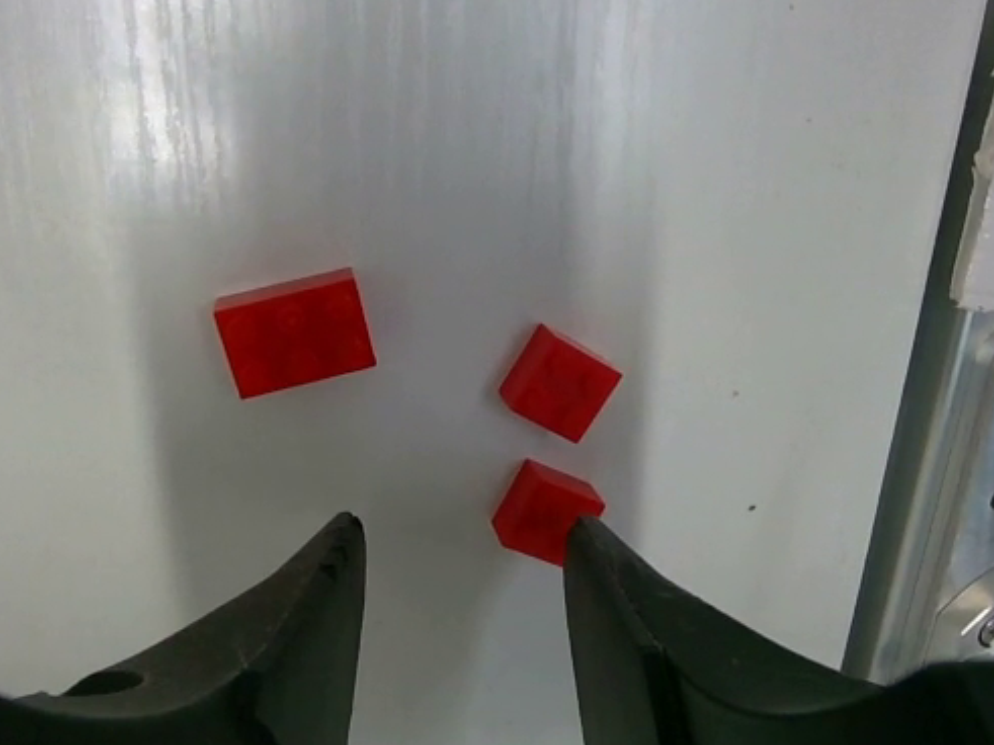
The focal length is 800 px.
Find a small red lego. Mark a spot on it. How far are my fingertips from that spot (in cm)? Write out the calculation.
Where the fingertips would meet: at (464, 533), depth ≈ 14.9 cm
Small red lego: at (292, 333), depth ≈ 13.1 cm
Forward = object depth - fingertip depth = 13.1 - 14.9 = -1.8 cm
Right of the fingertips ≈ -2.8 cm
Down from the fingertips ≈ -3.6 cm
Straight-line distance = sqrt(forward^2 + right^2 + down^2) = sqrt((-1.8)^2 + (-2.8)^2 + (-3.6)^2) = 4.9 cm
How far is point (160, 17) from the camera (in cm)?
11.8
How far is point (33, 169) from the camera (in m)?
0.12
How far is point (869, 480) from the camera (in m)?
0.18
